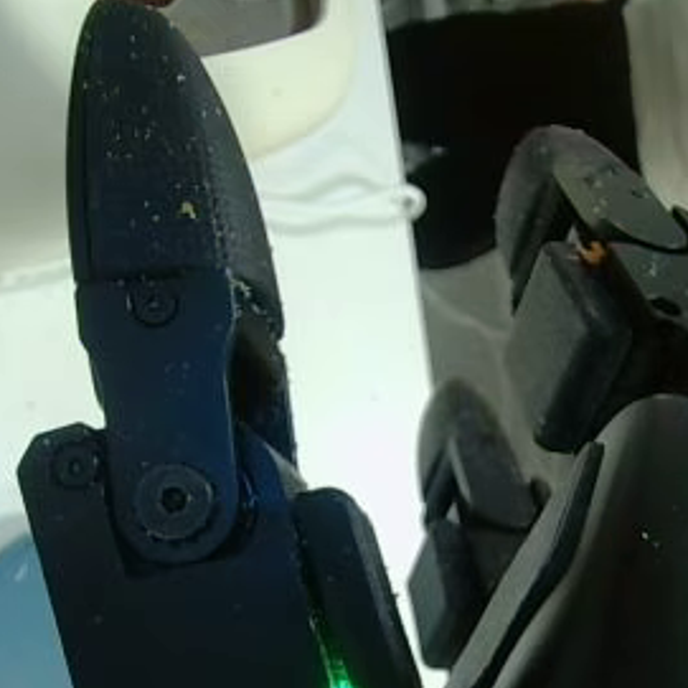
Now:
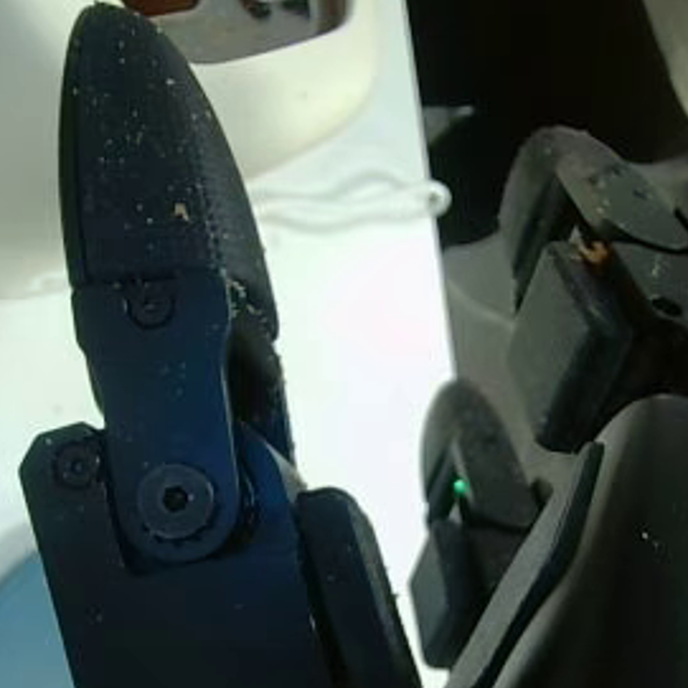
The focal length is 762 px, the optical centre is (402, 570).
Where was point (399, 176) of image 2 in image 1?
[374, 179]
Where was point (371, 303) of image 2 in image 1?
[347, 304]
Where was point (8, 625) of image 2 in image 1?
out of view
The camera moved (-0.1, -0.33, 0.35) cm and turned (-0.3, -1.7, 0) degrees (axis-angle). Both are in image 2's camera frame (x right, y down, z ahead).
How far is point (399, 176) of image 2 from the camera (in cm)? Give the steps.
Same point in image 1: (374, 179)
Lens distortion: small
Corrected for the turn = (374, 179) rotated by (0.3, 1.7, 0) degrees = (397, 174)
Disparity in x = 397 - 399 = -2 px, too small to triangulate
Depth by eye: about 51.7 cm
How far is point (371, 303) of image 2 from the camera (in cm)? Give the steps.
Same point in image 1: (347, 304)
Lens distortion: small
Corrected for the turn = (347, 304) rotated by (0.3, 1.7, 0) degrees = (370, 300)
Disparity in y = 300 - 303 = -3 px, too small to triangulate
Depth by eye: about 48.3 cm
